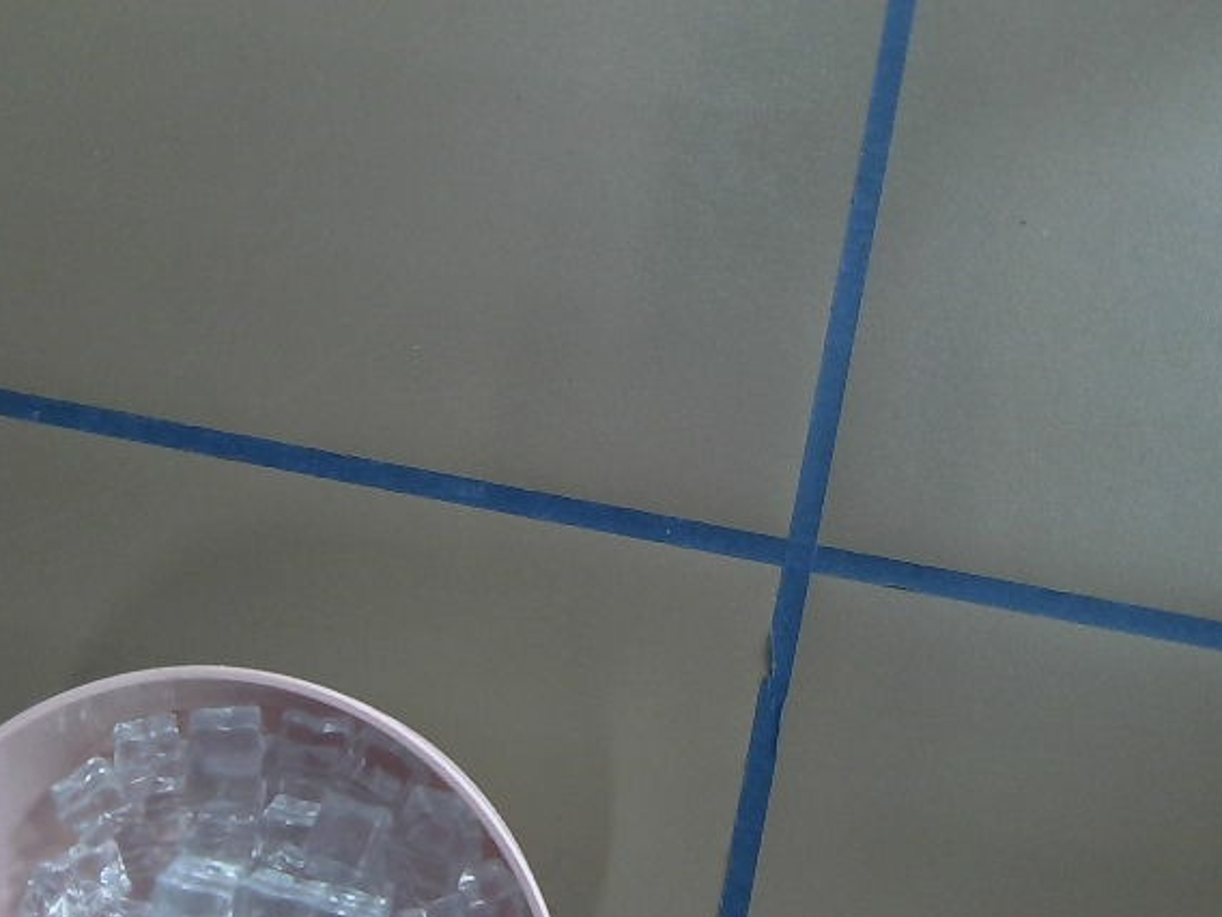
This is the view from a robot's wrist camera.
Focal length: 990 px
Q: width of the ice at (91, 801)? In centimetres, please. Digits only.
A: 2.1
